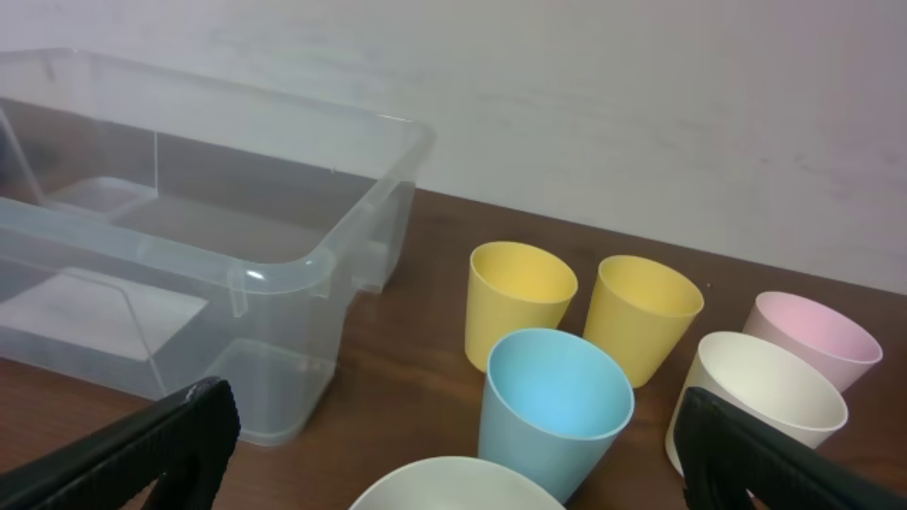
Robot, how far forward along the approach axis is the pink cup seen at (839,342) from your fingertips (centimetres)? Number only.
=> 21
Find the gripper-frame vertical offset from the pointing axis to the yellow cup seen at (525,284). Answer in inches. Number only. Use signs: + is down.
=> 4
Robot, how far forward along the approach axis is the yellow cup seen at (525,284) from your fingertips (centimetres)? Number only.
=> 24
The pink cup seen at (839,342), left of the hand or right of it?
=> right
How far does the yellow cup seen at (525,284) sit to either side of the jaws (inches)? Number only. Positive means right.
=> 2
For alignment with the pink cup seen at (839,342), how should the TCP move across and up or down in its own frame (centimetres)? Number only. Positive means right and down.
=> [28, 13]
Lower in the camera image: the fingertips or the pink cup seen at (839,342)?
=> the fingertips
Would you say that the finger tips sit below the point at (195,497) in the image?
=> no
